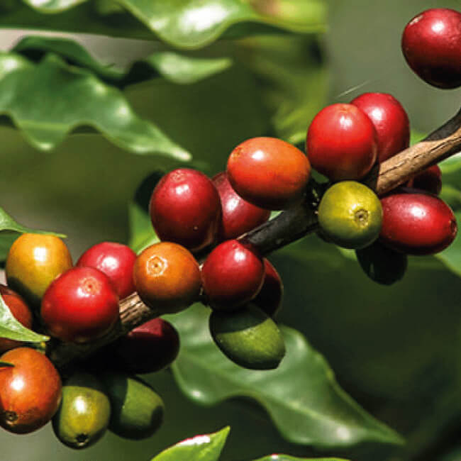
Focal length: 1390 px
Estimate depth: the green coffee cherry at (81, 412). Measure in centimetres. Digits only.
25.7
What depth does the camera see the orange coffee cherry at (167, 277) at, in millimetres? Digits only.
245
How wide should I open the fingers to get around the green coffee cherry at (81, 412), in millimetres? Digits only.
10
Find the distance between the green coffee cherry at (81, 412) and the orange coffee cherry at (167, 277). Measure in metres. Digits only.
0.033
